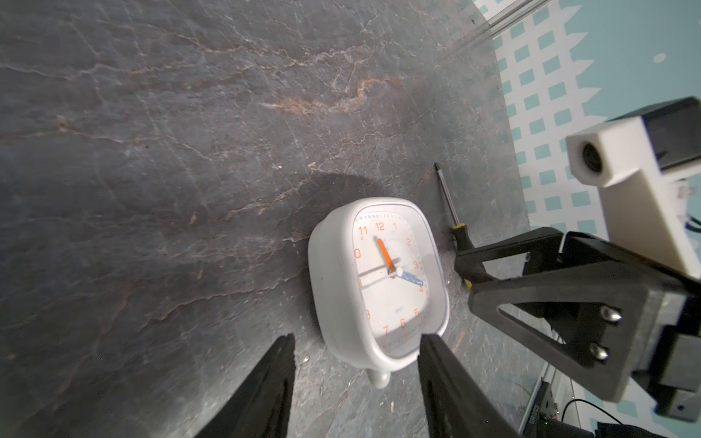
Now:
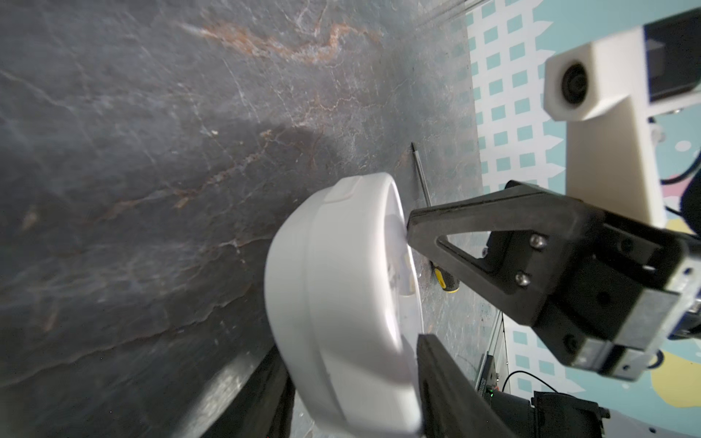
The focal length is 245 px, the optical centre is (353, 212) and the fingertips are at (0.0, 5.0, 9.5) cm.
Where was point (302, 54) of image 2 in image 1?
[336, 106]
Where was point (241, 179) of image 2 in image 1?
[296, 196]
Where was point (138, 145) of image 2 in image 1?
[240, 177]
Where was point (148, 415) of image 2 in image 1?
[243, 341]
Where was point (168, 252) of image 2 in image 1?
[254, 242]
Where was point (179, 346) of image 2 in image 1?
[260, 302]
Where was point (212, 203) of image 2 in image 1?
[278, 212]
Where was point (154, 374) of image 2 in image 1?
[246, 317]
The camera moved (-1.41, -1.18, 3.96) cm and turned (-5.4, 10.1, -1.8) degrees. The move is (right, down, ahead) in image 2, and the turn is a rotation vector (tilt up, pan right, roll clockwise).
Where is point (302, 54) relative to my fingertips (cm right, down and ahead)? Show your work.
Match in image 1: (336, 106)
Lens distortion: small
With the camera's turn undone = (336, 106) rotated by (5.4, -10.1, 1.8) degrees = (294, 73)
Shift in y = 73 − 54 = 19 px
Pixels from centre = 73 − 212 = -139 px
Depth = (focal length × move down − pixels from centre × move ahead) ÷ shift = (245 × (-1.18) − (-139) × 3.96) ÷ 19 = (-289.1 − (-550.44)) ÷ 19 = 261.34 ÷ 19 = 13.8 cm
Right of the camera ≈ -2.9 cm
Down from the camera ≈ -8.4 cm
Offset = (right, down, depth) − fingertips = (-2.9, -8.4, 13.8) − (0.0, 5.0, 9.5) = (-2.9, -13.4, 4.3) cm
If I closed now, would that point be between the fingertips? no
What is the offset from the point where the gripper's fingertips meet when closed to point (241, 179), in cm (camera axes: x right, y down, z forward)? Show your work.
Match in image 1: (296, 196)
Lens distortion: small
With the camera's turn undone = (296, 196) rotated by (5.4, -10.1, 1.8) degrees = (248, 168)
Shift in y = 168 − 179 = -11 px
Pixels from centre = 168 − 212 = -44 px
Depth = (focal length × move down − pixels from centre × move ahead) ÷ shift = (245 × (-1.18) − (-44) × 3.96) ÷ (-11) = (-289.1 − (-174.24)) ÷ (-11) = -114.86 ÷ (-11) = 10.4 cm
Right of the camera = (x − centre x) × depth ÷ focal length = (241 − 353) × 10.4 ÷ 245 = -4.8 cm
Down from the camera = (y − centre y) × depth ÷ focal length = (179 − 212) × 10.4 ÷ 245 = -1.4 cm
Offset = (right, down, depth) − fingertips = (-4.8, -1.4, 10.4) − (0.0, 5.0, 9.5) = (-4.8, -6.4, 0.9) cm
If I closed now, would that point be between the fingertips? no
